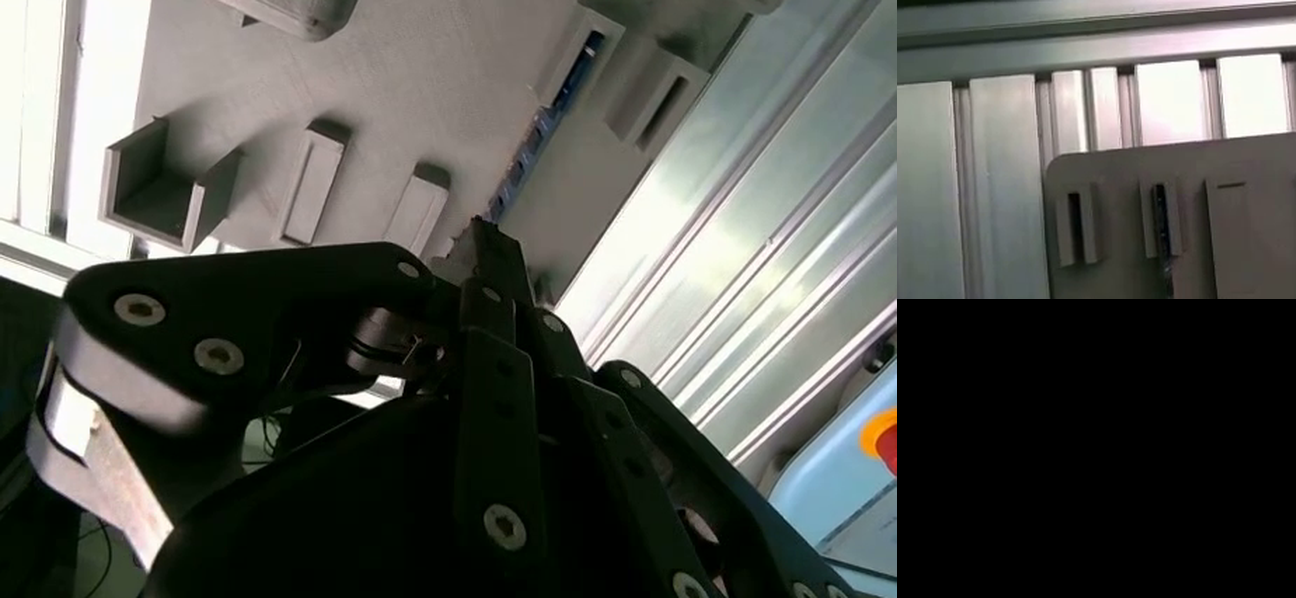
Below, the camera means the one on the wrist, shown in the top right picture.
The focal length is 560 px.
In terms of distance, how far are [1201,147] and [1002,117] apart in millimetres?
95

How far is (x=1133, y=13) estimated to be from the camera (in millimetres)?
270

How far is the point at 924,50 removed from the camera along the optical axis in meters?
0.29

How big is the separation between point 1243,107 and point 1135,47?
59 mm

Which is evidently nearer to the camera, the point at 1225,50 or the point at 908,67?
the point at 1225,50

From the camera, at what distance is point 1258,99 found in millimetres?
258

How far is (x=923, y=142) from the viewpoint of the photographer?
0.28 metres

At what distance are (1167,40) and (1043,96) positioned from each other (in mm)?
65

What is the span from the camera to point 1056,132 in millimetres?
273

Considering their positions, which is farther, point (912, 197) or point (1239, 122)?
point (912, 197)

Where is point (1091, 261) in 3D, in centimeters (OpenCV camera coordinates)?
(-0.2, 4.7, 23.5)

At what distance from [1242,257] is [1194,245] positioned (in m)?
0.02

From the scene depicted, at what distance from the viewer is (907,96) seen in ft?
0.93

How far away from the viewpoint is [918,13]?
0.940ft

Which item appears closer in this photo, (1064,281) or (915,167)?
(1064,281)

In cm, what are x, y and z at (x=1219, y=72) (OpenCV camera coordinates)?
(5.9, -3.7, 26.3)

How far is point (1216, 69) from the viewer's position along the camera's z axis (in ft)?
0.87

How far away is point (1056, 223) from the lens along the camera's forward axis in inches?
10.40

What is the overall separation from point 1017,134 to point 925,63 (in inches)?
2.20

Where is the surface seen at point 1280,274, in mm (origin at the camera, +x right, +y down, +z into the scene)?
(83, 57, 242)

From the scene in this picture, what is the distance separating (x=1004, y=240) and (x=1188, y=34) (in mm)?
131
